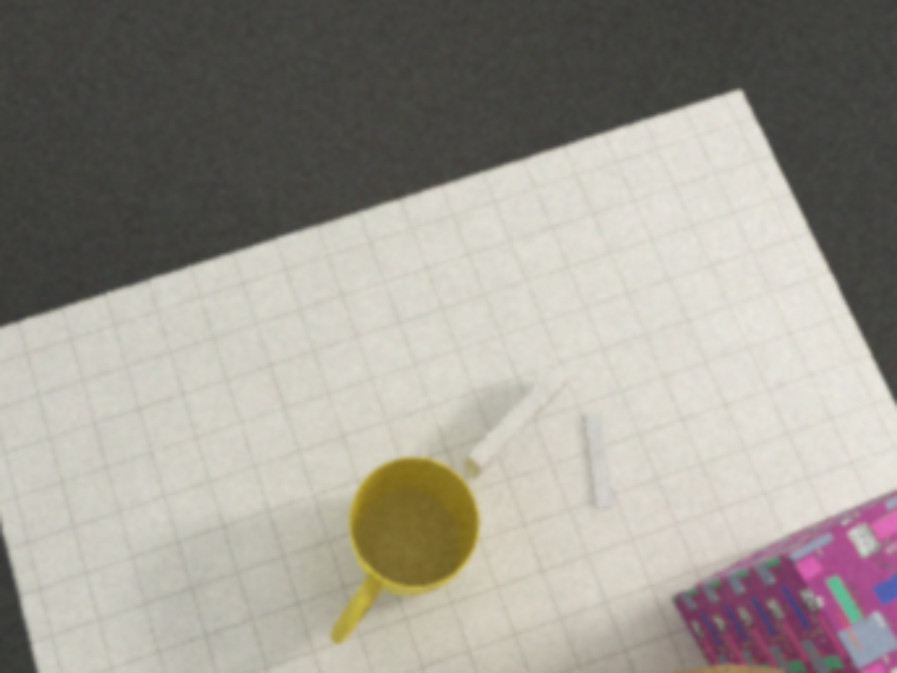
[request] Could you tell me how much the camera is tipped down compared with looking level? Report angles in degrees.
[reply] 74
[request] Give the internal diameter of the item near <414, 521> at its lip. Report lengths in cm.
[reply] 7.2
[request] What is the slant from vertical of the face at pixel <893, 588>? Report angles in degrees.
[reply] 90
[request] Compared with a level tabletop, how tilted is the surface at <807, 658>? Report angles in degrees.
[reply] 90
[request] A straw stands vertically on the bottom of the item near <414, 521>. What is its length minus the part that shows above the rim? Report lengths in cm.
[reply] 9.2
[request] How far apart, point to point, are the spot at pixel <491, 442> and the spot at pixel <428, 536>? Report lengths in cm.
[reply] 7.5
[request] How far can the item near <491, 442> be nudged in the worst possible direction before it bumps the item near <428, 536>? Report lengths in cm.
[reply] 2.3
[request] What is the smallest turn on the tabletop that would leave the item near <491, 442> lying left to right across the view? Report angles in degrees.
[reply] 47
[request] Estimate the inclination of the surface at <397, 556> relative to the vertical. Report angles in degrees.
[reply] 90
